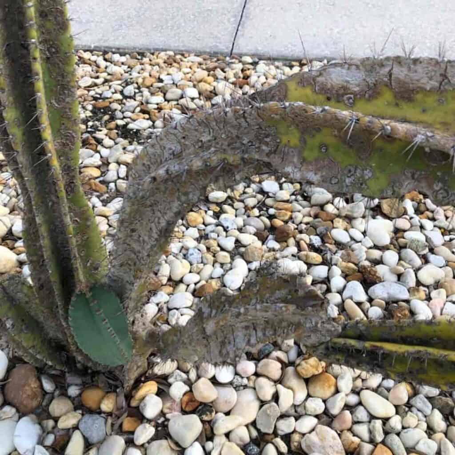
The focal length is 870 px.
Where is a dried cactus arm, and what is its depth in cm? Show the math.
Location: (250, 320)
Edge pixels: (152, 343), (324, 301)
Span in pixels = √((324 − 152)² + (343 − 301)²) = 177 px
True span ≈ 22.4 cm
Depth = focal length × true span ÷ span in pixels = 870 × 22.4 ÷ 177 = 110.1 cm
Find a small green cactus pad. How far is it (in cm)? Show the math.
Location: (101, 326)
Edge pixels: (84, 293), (118, 365)
Span in pixels = √((118 − 84)² + (365 − 293)²) = 80 px
True span ≈ 10.6 cm
Depth = focal length × true span ÷ span in pixels = 870 × 10.6 ÷ 80 = 115.3 cm
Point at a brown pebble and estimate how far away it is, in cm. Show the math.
Location: (23, 389)
Edge pixels: (21, 365), (25, 413)
Span in pixels = √((25 − 21)² + (413 − 365)²) = 48 px
True span ≈ 7.2 cm
Depth = focal length × true span ÷ span in pixels = 870 × 7.2 ÷ 48 = 130.5 cm
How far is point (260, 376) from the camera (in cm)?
134.3
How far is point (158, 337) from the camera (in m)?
1.223
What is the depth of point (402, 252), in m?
1.557
